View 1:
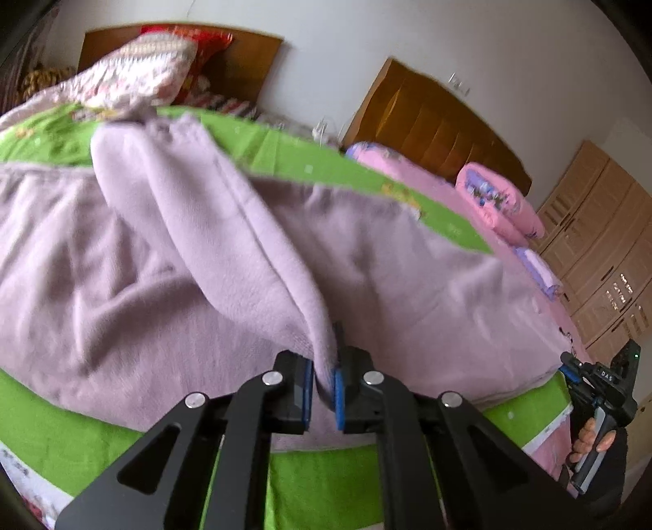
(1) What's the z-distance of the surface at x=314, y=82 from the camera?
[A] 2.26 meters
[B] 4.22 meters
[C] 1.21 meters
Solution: C
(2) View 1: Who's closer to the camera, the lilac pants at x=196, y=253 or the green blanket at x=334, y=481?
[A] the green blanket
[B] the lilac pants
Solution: A
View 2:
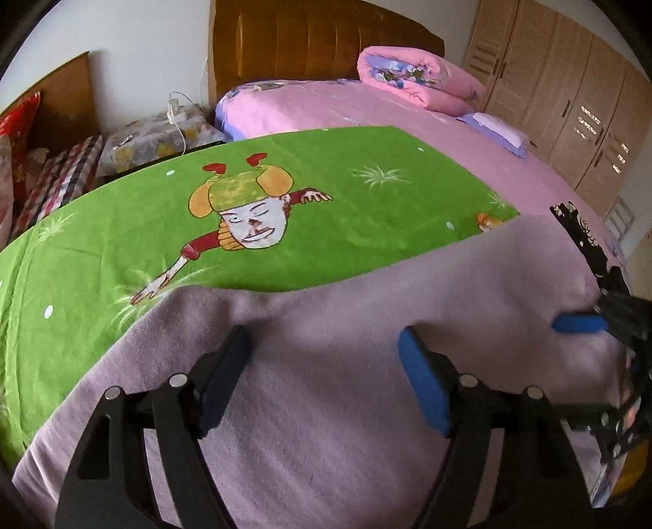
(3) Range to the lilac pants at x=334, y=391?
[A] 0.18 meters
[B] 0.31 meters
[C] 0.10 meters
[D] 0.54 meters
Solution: C
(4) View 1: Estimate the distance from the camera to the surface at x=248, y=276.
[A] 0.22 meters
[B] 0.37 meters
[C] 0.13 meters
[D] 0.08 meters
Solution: C
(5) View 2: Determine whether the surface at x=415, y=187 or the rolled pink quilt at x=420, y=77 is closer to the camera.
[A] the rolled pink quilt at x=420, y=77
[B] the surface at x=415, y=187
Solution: B
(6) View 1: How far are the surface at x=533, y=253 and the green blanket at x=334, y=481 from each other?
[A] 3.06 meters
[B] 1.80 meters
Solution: B
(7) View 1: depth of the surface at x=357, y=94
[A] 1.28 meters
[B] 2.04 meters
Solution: A
